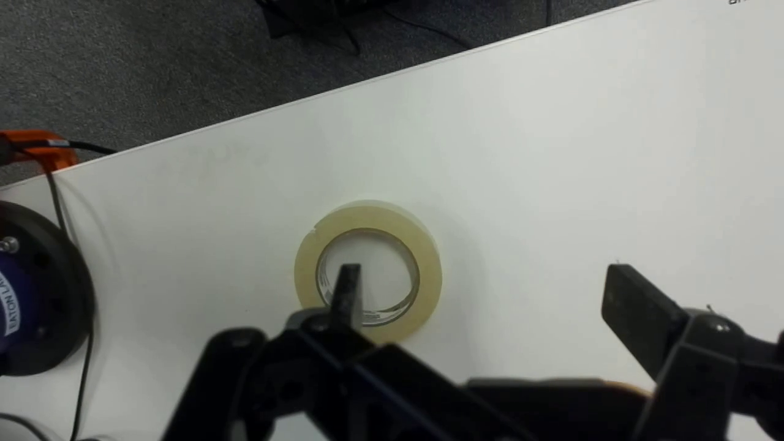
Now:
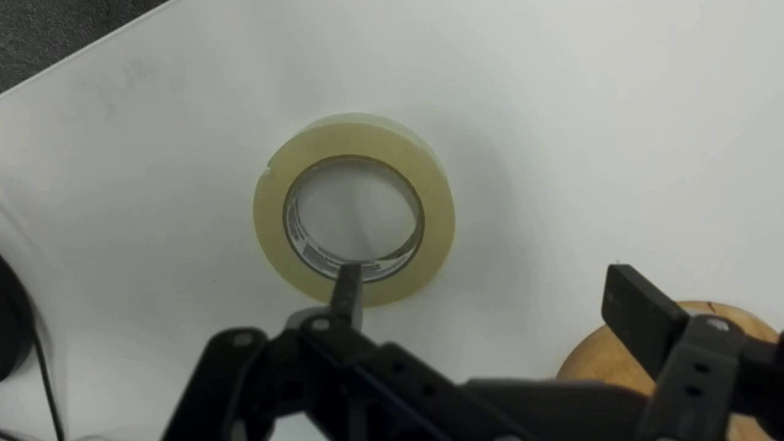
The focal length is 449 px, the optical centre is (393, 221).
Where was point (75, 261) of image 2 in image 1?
[142, 279]
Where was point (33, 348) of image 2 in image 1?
[82, 347]
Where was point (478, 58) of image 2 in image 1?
[470, 176]
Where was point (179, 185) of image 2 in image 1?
[241, 232]
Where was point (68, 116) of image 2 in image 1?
[175, 171]
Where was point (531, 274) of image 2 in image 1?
[494, 340]
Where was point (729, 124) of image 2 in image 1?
[640, 247]
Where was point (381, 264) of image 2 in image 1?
[380, 315]
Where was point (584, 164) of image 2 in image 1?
[538, 260]
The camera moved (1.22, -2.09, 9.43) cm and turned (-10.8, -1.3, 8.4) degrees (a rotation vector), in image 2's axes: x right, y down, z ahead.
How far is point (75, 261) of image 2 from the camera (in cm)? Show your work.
Same point in image 1: (142, 279)
Lens distortion: small
Corrected for the turn = (142, 279) rotated by (10.8, 1.3, -8.4) degrees = (163, 229)
Parallax in x = 163 - 75 = 88 px
Pixels from centre = 163 - 393 = -230 px
Depth = (focal length * move right - pixels from centre * move ahead) / parallax = (449 * 1.22 - (-230) * 9.43) / 88 = (547.78 - (-2168.9)) / 88 = 2716.68 / 88 = 30.9 cm
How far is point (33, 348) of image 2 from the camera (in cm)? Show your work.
Same point in image 1: (82, 347)
Lens distortion: small
Corrected for the turn = (82, 347) rotated by (10.8, 1.3, -8.4) degrees = (124, 299)
Parallax in x = 124 - 33 = 91 px
Pixels from centre = 124 - 393 = -269 px
Depth = (focal length * move right - pixels from centre * move ahead) / parallax = (449 * 1.22 - (-269) * 9.43) / 91 = (547.78 - (-2536.67)) / 91 = 3084.45 / 91 = 33.9 cm
